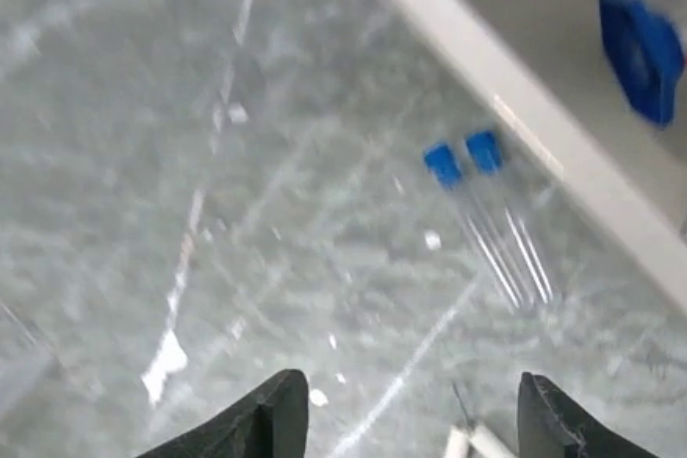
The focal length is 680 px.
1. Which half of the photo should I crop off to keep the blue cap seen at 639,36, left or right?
left
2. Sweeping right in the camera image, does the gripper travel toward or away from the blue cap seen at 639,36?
toward
